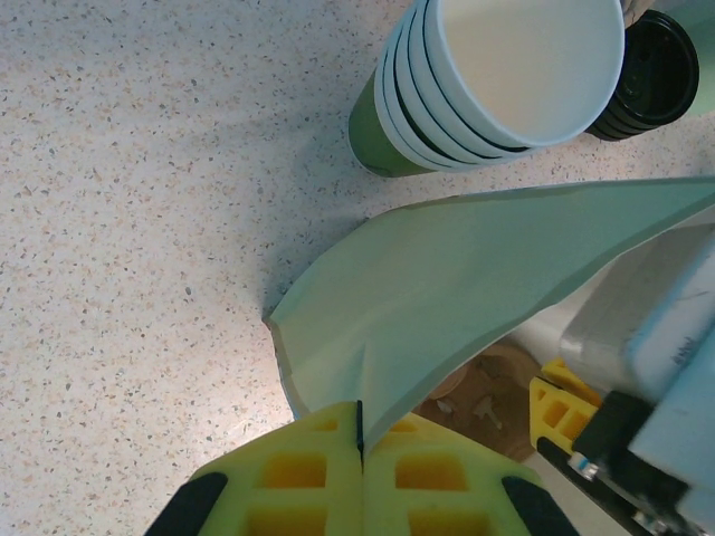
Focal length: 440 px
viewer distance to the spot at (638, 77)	349 millimeters
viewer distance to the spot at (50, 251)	272 millimeters
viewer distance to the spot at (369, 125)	256 millimeters
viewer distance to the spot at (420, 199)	344 millimeters
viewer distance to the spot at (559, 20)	181 millimeters
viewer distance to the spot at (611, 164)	398 millimeters
